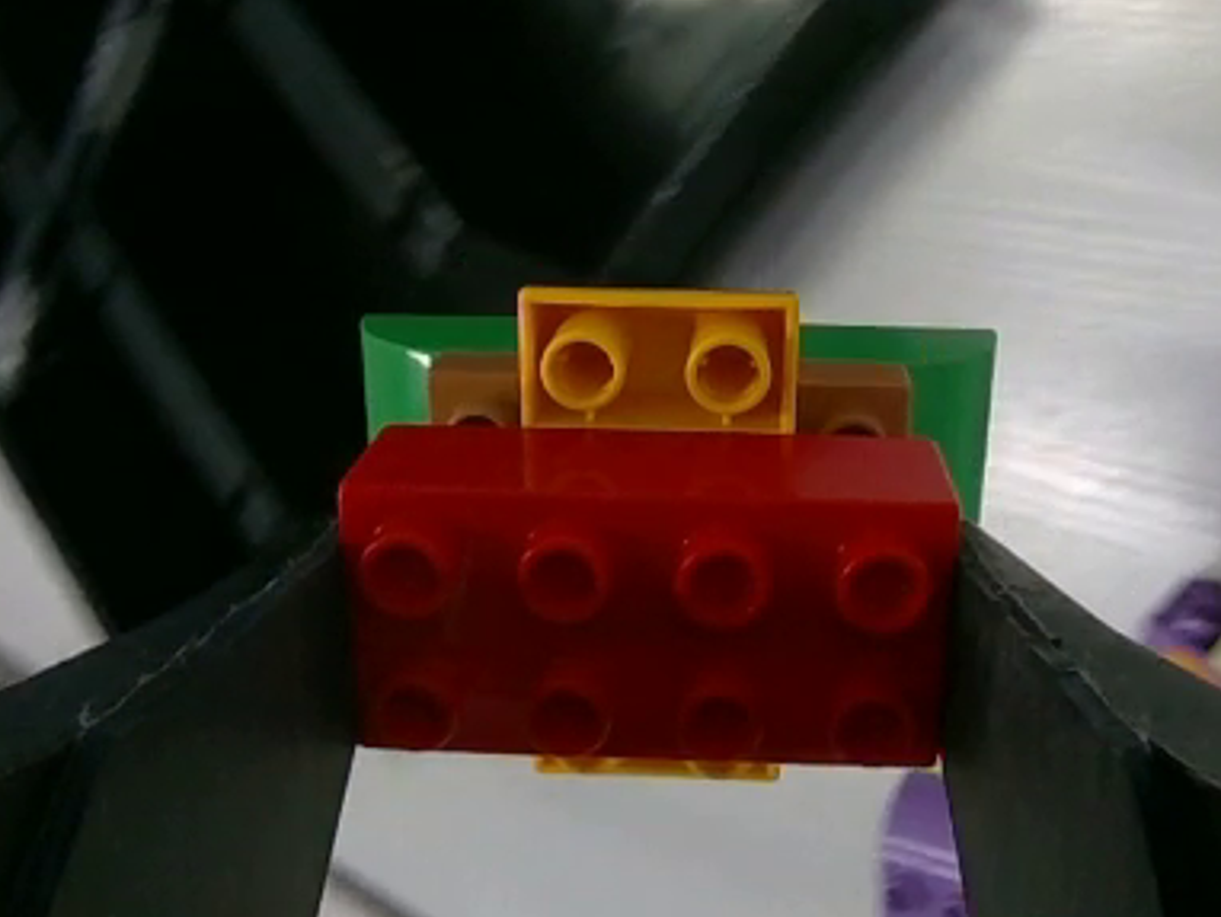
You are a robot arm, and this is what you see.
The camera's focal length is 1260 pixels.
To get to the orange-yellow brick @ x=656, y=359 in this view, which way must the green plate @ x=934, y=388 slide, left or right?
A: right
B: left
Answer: B
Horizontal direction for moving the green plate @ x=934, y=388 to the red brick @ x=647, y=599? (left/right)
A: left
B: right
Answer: A
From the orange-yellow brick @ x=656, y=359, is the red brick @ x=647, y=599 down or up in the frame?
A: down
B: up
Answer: A
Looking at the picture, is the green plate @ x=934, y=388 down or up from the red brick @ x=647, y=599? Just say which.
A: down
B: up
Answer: B
